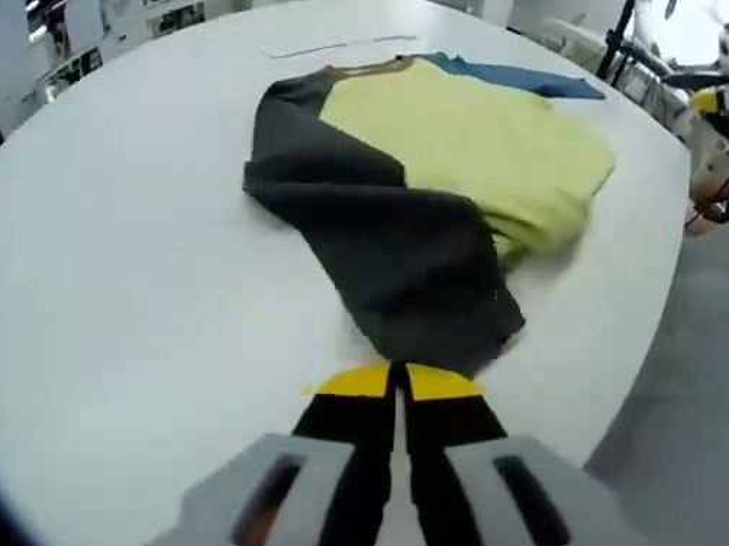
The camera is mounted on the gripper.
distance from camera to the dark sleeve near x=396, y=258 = 17 centimeters
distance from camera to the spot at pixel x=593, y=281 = 18 centimeters
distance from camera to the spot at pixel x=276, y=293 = 18 centimeters
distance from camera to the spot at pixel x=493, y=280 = 16 centimeters
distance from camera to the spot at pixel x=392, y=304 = 16 centimeters
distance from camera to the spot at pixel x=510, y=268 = 19 centimeters
